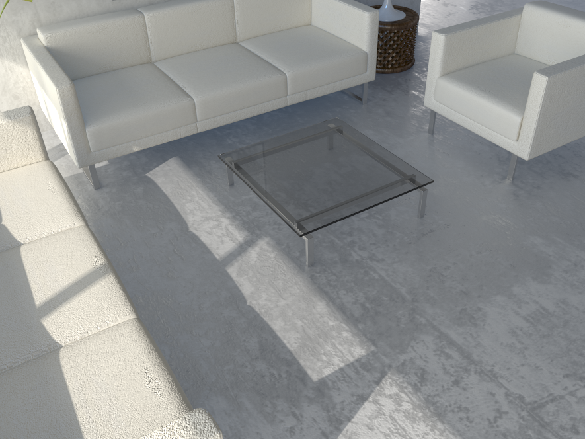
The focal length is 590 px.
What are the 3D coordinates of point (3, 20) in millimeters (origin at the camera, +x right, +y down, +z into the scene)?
(-1562, -1078, 3148)

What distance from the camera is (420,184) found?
8.76 ft

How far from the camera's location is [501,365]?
2087 mm

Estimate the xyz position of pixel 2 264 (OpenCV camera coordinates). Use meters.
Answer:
(-1.00, 0.16, 2.01)

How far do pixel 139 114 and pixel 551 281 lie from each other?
2064 mm

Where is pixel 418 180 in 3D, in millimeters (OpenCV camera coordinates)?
(582, -182, 2702)

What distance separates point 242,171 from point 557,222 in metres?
1.49

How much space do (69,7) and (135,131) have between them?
3.09 ft

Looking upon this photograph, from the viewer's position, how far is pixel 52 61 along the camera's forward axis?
2920 mm

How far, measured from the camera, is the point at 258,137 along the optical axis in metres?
3.45

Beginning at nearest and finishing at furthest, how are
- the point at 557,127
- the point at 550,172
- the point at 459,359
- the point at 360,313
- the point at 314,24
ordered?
the point at 459,359 → the point at 360,313 → the point at 557,127 → the point at 550,172 → the point at 314,24

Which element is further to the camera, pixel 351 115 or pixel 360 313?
pixel 351 115

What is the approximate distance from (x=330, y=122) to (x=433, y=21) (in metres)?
2.38

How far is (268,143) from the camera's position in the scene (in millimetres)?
3011

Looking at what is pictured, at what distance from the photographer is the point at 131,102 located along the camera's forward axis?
3.00 m

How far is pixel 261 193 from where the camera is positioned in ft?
8.69

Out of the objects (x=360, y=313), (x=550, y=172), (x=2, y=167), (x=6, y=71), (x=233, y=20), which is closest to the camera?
(x=360, y=313)

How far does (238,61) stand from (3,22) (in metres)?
1.28

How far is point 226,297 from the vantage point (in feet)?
7.86

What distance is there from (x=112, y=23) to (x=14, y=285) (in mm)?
1847

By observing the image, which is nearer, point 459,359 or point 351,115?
point 459,359

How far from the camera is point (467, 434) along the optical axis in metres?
1.87

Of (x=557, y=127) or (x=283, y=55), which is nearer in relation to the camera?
(x=557, y=127)
